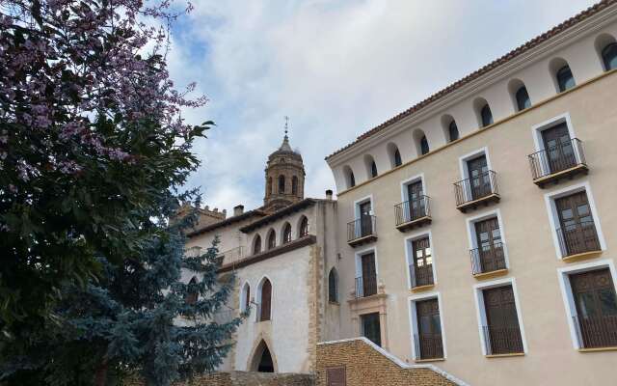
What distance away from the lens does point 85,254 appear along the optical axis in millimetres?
4828

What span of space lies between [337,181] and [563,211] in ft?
36.0

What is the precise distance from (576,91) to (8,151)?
16.8 m

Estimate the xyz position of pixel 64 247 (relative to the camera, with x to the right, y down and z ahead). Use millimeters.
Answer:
(-2417, 539, 4699)

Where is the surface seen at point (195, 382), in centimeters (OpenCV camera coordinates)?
(-393, 657, 1647)

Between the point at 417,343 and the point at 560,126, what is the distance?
939cm

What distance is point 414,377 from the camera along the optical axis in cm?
1510

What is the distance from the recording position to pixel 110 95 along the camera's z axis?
4887 mm

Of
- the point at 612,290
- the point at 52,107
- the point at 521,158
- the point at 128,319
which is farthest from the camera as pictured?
the point at 521,158

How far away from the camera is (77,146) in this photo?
14.9ft

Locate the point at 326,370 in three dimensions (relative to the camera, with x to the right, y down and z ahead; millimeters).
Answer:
(701, 6957, 18688)

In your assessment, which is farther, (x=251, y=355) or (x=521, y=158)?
(x=251, y=355)

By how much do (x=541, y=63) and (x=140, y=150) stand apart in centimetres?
1597

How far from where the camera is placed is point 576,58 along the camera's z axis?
15.9 meters

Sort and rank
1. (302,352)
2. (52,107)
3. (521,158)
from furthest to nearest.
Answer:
(302,352), (521,158), (52,107)

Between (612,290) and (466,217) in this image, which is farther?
(466,217)

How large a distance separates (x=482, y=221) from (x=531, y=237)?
82.9 inches

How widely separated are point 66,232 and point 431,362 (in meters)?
15.6

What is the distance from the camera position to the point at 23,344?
6.31 meters

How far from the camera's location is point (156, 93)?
5.32m

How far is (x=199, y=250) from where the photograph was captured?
29.5m

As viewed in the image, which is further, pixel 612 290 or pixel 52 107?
pixel 612 290

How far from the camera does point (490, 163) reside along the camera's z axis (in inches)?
703
